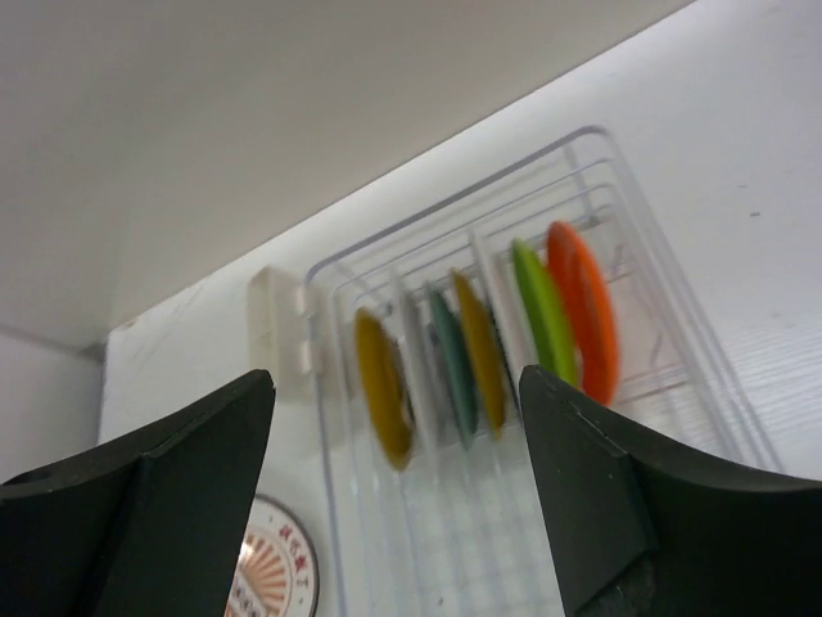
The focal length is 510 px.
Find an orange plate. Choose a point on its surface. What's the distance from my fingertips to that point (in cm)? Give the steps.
Where the fingertips would meet: at (395, 378), depth ≈ 14.9 cm
Orange plate: at (572, 262), depth ≈ 36.6 cm
Ahead = object depth - fingertip depth = 36.6 - 14.9 = 21.7 cm
Right of the fingertips ≈ 12.0 cm
Down from the fingertips ≈ -5.5 cm
Straight-line distance = sqrt(ahead^2 + right^2 + down^2) = sqrt(21.7^2 + 12.0^2 + (-5.5)^2) = 25.4 cm
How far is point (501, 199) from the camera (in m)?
0.558
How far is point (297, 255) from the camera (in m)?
0.688
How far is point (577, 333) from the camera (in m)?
0.365
